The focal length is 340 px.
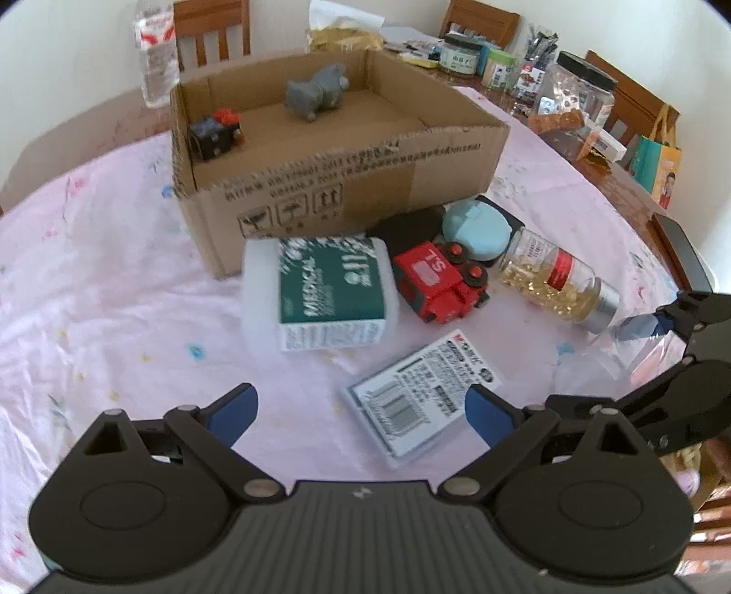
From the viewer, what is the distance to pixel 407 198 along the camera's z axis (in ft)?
0.80

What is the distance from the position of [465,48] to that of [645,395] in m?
0.61

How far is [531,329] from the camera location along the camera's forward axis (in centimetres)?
22.1

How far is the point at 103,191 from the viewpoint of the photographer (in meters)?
0.26

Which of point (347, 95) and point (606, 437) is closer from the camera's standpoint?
point (606, 437)

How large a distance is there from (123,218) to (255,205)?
166mm

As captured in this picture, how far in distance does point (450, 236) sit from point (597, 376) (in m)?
0.15

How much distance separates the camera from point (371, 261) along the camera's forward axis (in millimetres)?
188

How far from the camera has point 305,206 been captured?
0.20 metres

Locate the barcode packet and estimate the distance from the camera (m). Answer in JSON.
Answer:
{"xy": [422, 402], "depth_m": 0.178}

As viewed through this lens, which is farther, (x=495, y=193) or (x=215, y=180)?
(x=495, y=193)

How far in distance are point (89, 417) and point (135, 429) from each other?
14.1cm

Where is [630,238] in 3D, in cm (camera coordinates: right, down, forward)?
(31.7, -8.1, 30.2)

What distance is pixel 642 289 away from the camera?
0.850 ft

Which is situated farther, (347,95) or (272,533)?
(347,95)

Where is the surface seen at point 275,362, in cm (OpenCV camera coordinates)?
(-5.1, 3.2, 19.3)

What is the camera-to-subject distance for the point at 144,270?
21.7 centimetres

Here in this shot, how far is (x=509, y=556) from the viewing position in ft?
0.13
